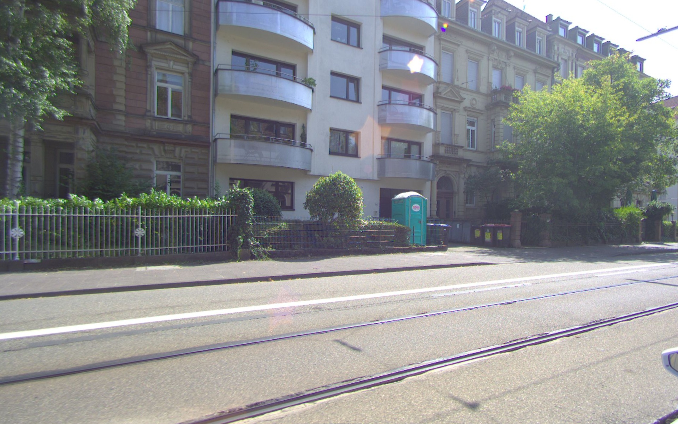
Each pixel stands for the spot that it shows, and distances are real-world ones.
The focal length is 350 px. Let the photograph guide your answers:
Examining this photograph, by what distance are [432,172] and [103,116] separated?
53.6ft

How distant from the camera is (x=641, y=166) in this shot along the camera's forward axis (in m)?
19.7

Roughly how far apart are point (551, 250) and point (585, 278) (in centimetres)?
815

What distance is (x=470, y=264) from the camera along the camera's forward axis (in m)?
10.8

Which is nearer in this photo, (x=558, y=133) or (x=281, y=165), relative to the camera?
(x=281, y=165)

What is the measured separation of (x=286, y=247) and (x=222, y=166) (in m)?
6.56

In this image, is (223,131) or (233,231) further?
(223,131)

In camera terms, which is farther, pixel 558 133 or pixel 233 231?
pixel 558 133

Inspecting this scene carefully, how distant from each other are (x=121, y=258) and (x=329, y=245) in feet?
20.3

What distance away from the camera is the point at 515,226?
16.7 m

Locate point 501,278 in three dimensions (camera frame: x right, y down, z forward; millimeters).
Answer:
(3865, 1477, 8411)

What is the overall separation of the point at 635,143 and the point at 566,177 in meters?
5.14

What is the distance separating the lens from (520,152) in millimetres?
22471

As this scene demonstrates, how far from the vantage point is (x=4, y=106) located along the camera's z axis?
8.70m

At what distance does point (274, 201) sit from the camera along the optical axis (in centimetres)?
1495

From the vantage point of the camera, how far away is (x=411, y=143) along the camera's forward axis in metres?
21.6

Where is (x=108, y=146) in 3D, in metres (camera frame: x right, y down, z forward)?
(-8.70, -2.43, 12.99)

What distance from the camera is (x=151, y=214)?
9.97 meters

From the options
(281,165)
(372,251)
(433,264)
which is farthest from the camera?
(281,165)

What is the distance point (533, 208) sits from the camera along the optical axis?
68.0 ft

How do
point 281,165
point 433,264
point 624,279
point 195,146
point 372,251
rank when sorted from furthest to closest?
point 281,165 → point 195,146 → point 372,251 → point 433,264 → point 624,279

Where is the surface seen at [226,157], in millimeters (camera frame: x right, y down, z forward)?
(-4951, -2375, 14985)

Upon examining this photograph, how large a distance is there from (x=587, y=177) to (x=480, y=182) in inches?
206
